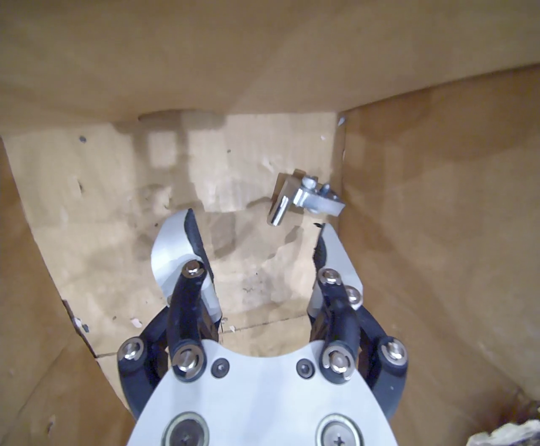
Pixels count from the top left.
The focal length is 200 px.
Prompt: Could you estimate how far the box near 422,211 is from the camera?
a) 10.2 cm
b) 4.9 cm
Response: a

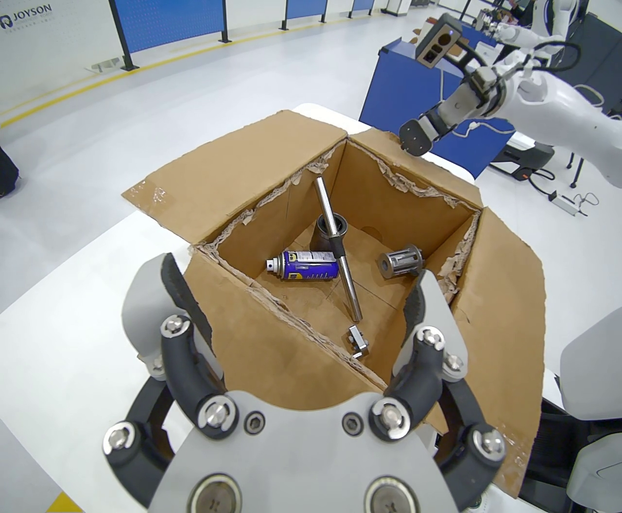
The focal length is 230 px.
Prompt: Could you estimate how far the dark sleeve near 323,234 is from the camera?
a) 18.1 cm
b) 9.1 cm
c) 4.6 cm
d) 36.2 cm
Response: d

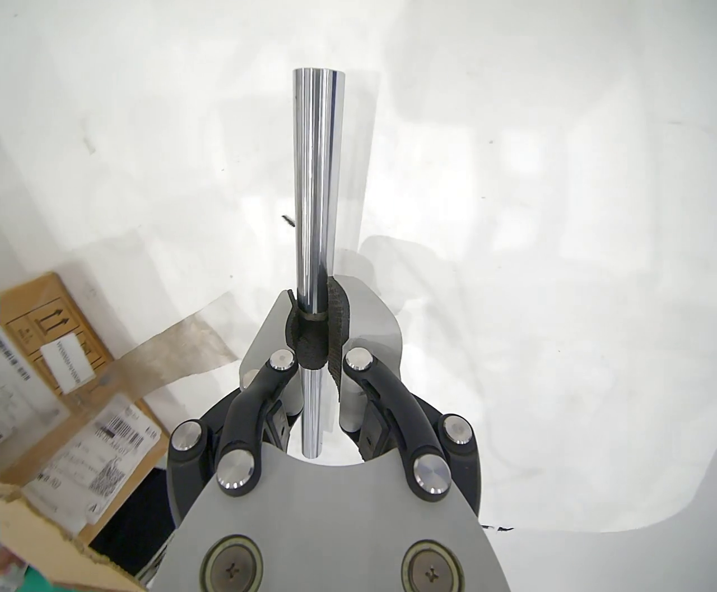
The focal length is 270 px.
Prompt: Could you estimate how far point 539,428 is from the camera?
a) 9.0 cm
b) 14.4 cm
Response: b

